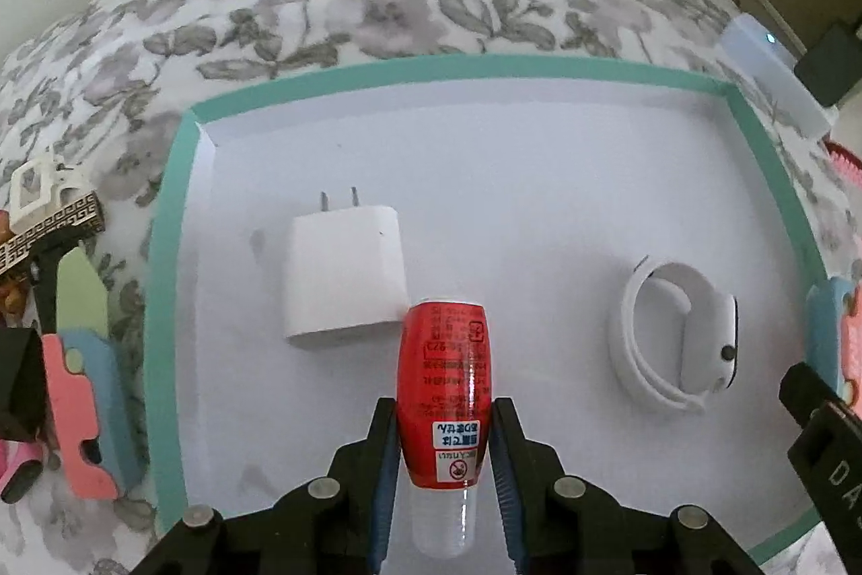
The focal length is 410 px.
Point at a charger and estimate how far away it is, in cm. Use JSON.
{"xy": [341, 274], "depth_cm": 12.9}
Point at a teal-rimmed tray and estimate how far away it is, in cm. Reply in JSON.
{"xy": [173, 274], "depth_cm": 13.9}
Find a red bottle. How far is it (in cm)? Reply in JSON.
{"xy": [442, 388], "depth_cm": 10.7}
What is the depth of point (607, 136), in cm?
18.3
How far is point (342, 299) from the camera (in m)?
0.127
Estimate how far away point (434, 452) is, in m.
0.106
